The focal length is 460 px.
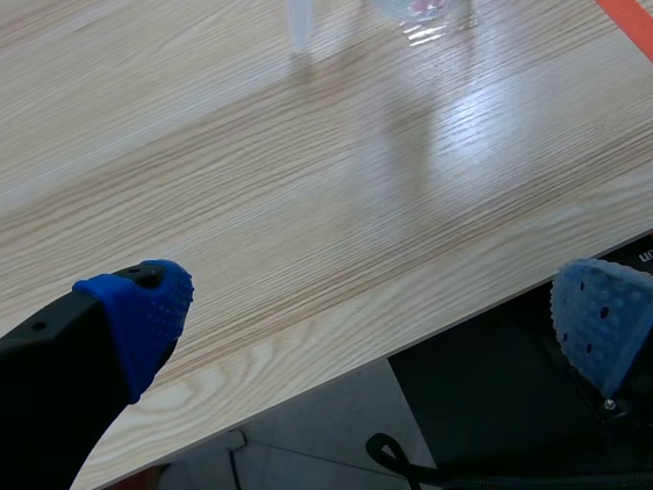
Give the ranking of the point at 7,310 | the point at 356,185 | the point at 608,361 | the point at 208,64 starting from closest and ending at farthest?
the point at 608,361, the point at 356,185, the point at 7,310, the point at 208,64

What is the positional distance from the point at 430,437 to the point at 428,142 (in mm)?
301

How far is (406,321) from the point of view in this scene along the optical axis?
0.250 meters

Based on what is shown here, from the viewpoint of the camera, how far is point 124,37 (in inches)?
14.60

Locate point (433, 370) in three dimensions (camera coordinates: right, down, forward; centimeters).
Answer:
(10.9, 12.8, 45.8)

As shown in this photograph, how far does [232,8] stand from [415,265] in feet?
0.815

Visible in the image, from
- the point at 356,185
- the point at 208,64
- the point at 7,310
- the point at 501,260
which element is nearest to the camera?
the point at 501,260

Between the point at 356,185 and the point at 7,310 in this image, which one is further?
the point at 7,310

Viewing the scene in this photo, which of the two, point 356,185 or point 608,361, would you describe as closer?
point 608,361

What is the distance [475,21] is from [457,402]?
0.336 meters

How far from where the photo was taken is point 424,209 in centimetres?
27.0

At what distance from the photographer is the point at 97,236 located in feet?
1.018

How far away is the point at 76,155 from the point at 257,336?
20.0 centimetres

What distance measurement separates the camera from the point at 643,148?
257 millimetres

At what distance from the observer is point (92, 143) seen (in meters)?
0.339

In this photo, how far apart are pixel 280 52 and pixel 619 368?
308 mm

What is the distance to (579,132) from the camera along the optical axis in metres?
0.267

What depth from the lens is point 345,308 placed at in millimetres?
259

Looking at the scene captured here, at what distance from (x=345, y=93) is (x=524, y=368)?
313 mm

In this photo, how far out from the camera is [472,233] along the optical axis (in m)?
0.259

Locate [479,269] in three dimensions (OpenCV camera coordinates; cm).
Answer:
(8.5, 1.4, 25.2)

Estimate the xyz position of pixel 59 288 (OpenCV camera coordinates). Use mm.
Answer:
(-176, 29, 303)

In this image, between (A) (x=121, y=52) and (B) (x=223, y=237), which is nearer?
(B) (x=223, y=237)
